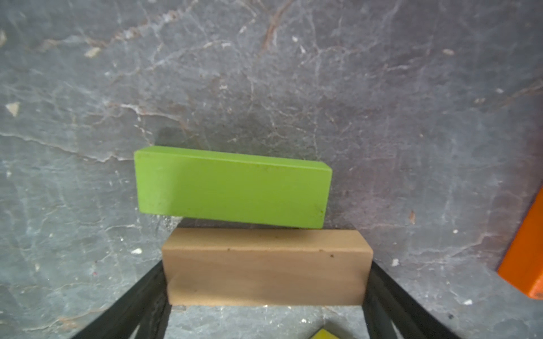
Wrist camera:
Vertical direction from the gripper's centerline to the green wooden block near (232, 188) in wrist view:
up
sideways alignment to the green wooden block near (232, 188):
1.5 cm left
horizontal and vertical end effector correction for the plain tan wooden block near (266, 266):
0.1 cm left / 1.2 cm up
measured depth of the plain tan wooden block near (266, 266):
8.4 cm
